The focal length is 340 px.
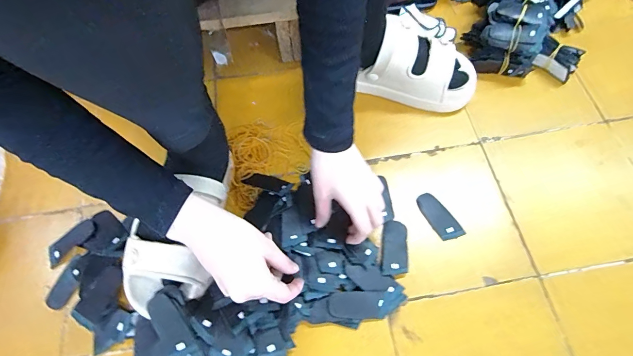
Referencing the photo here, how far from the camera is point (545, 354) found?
398mm

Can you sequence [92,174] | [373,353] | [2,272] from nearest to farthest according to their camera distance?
[92,174], [373,353], [2,272]

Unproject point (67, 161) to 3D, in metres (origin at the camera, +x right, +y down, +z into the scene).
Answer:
(-0.227, -0.015, 0.313)

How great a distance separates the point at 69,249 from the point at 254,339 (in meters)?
0.293

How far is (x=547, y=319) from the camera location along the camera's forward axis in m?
0.413

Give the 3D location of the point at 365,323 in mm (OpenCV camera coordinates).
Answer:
(60, 177, 417)

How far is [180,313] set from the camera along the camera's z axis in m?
0.386

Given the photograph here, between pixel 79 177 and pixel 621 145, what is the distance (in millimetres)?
697

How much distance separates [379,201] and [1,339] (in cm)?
50.2

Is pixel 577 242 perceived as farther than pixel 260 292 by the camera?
Yes

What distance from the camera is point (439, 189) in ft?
1.606

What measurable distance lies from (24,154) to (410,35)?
485 millimetres

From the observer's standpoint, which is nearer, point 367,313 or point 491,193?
point 367,313

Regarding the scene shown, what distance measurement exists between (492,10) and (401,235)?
0.394 meters

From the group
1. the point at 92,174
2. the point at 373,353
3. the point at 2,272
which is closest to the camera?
the point at 92,174

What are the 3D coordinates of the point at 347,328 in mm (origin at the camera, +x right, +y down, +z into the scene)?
(38, 182, 416)

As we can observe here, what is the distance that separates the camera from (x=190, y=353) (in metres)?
0.374

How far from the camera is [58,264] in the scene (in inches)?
18.16

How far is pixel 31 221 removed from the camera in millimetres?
491

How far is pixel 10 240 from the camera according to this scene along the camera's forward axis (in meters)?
0.478

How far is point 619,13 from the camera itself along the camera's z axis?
0.634m

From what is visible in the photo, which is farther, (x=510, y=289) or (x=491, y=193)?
(x=491, y=193)

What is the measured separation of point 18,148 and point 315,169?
28.5 centimetres
